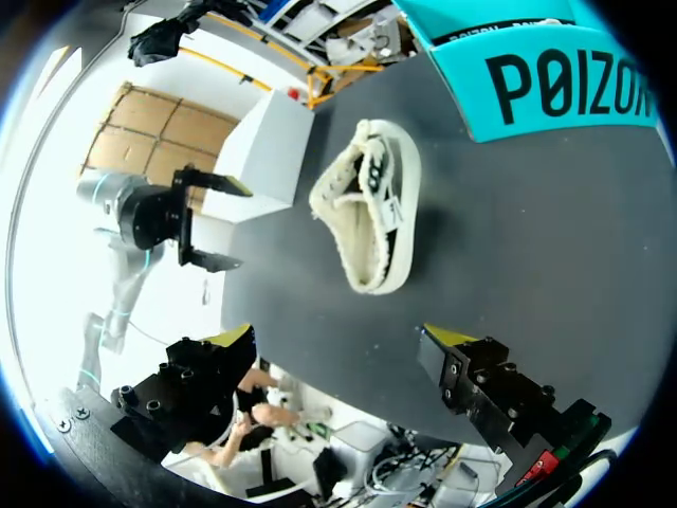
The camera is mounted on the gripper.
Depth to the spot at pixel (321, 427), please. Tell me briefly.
Maybe 117.1 cm.

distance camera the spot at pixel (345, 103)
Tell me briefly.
45.7 cm, roughly.

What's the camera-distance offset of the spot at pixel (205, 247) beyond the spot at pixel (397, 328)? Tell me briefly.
Something like 108.3 cm.

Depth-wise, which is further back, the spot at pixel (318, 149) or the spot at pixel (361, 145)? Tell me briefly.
the spot at pixel (318, 149)

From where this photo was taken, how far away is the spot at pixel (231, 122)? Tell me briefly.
The spot at pixel (231, 122) sits about 136.8 cm away.

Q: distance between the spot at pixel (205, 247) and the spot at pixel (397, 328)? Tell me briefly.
About 147.0 cm apart.

